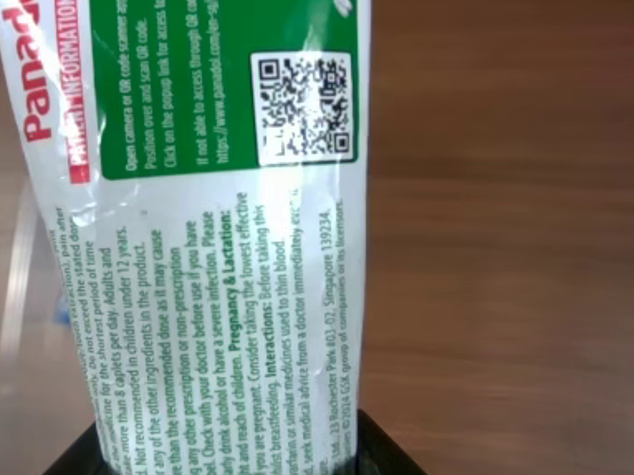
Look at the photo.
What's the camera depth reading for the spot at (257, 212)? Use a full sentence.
The camera's distance to the spot at (257, 212) comes out to 73 mm.
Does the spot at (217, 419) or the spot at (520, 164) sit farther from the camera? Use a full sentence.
Comparing the spot at (217, 419) with the spot at (520, 164), the object at greater depth is the spot at (520, 164).
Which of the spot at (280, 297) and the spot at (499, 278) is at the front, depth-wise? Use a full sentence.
Between the spot at (499, 278) and the spot at (280, 297), the nearer to the camera turns out to be the spot at (280, 297).
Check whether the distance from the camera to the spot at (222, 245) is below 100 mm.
yes
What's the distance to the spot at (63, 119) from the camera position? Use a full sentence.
The camera sees the spot at (63, 119) at a depth of 68 mm.
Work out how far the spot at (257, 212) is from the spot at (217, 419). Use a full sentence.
In the real scene, the spot at (257, 212) and the spot at (217, 419) are separated by 30 mm, point to point.
